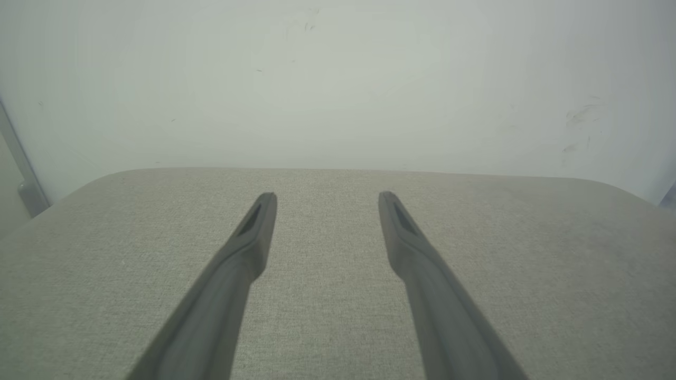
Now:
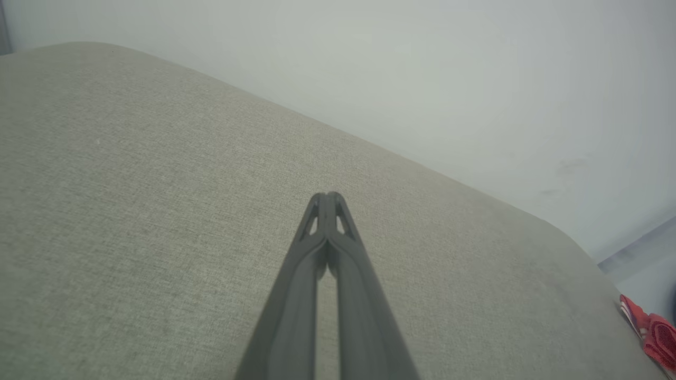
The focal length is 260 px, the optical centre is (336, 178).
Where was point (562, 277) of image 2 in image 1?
[608, 233]
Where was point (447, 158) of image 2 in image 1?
[450, 155]
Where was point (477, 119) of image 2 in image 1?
[462, 108]
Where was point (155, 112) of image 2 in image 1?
[165, 219]
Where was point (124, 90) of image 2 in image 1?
[137, 209]
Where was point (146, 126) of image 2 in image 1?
[160, 234]
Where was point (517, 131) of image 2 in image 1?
[507, 104]
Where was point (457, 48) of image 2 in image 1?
[413, 57]
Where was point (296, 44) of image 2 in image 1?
[272, 111]
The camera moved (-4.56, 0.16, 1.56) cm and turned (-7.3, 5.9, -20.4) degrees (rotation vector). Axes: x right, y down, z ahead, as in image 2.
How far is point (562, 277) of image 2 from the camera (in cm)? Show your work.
Same point in image 1: (608, 233)
Lens distortion: too large to triangulate
Estimated depth ≈ 39.3 cm
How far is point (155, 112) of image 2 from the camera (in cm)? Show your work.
Same point in image 1: (165, 219)
Lens distortion: small
With the camera's turn undone = (165, 219) rotated by (7.3, -5.9, 20.4) degrees = (126, 116)
Shift in x = 126 - 155 = -29 px
Pixels from centre = 126 - 336 = -210 px
Depth = (focal length × move right - pixels from centre × move ahead) / shift = (260 × (-4.56) - (-210) × 1.56) / (-29) = (-1185.6 - (-327.6)) / (-29) = -858 / (-29) = 29.6 cm
